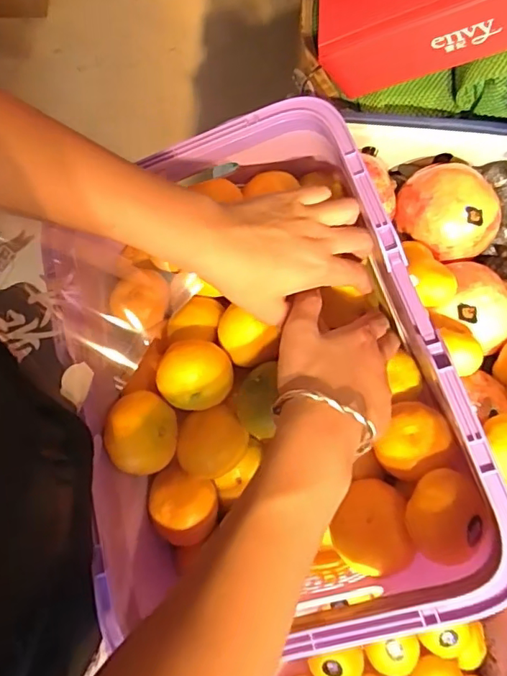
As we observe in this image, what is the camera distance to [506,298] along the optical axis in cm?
58.4

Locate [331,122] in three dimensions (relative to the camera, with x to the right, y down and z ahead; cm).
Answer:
(5.8, -16.2, 36.4)

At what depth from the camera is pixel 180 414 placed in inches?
17.00

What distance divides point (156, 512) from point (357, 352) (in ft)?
0.68

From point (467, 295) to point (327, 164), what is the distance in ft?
0.76

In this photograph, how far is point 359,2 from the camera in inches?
22.19

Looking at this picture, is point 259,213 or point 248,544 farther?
point 259,213

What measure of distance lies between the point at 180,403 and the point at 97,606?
0.14m

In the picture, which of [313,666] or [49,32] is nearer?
[313,666]

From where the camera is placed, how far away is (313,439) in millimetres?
316

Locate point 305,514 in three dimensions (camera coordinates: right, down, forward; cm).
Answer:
(2.6, 8.6, 29.1)

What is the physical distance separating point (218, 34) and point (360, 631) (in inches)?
64.55

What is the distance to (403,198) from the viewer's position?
62.8 cm

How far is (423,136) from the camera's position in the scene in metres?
0.62

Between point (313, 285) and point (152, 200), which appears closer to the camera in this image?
point (152, 200)

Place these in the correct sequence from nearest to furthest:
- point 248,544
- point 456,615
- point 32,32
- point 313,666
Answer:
point 248,544 < point 456,615 < point 313,666 < point 32,32

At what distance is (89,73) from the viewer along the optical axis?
1.45m

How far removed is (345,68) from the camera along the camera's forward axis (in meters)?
0.61

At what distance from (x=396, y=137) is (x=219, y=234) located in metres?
0.39

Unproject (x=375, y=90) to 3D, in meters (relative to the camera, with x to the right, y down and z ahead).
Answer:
(0.164, -0.334, 0.649)

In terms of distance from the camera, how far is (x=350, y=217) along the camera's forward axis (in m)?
0.39

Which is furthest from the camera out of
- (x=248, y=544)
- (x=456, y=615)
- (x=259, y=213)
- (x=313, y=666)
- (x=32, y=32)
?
(x=32, y=32)
